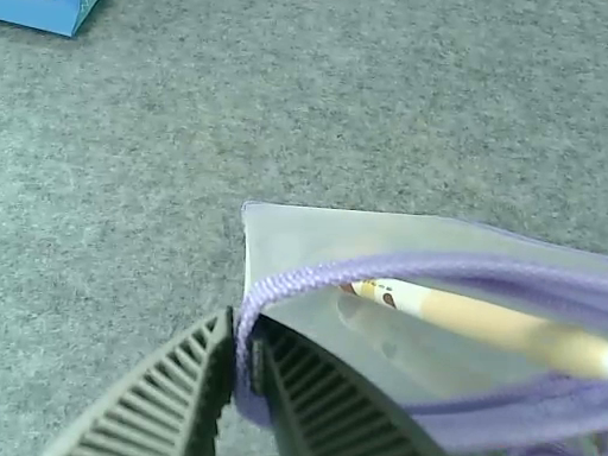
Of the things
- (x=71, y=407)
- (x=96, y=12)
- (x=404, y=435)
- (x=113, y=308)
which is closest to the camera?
(x=404, y=435)

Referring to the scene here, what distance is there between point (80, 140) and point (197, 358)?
0.264 meters

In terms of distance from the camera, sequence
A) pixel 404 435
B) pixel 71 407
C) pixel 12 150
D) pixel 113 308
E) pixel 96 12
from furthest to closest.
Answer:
pixel 96 12 > pixel 12 150 > pixel 113 308 > pixel 71 407 > pixel 404 435

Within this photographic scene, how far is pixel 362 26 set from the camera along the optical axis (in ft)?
1.287

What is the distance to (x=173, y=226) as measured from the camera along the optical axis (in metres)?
0.310

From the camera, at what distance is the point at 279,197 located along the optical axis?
32.3 centimetres

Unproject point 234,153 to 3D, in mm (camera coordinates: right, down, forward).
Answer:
(-44, -47, 336)

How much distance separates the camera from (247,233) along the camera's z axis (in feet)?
0.993

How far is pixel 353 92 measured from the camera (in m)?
0.364

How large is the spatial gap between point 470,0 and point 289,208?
0.224 metres

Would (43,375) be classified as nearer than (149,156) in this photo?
Yes

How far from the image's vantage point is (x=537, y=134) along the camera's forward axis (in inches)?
14.03

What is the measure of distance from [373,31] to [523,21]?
0.110m

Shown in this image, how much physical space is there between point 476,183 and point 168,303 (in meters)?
0.199

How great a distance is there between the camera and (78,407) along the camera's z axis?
0.262m

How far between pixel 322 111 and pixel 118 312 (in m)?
0.181

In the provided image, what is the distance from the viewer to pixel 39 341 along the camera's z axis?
0.903 ft

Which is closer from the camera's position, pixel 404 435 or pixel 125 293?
pixel 404 435

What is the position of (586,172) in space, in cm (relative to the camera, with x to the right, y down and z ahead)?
(17.5, -3.4, 34.5)

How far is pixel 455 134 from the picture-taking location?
35.3 cm

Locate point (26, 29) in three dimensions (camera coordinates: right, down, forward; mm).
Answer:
(-197, -141, 376)

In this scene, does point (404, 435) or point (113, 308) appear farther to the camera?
point (113, 308)

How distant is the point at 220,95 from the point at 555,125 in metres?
0.220
